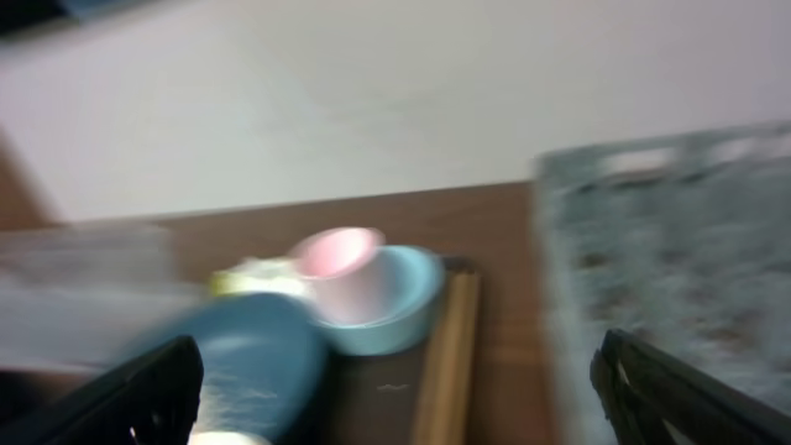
| left or right from the gripper to the pink cup | left |
| the light-blue bowl at 383,338 lateral displacement from the fingertips | left by 8 millimeters |
| TCP advance needed to reach the pink cup | 253 millimeters |
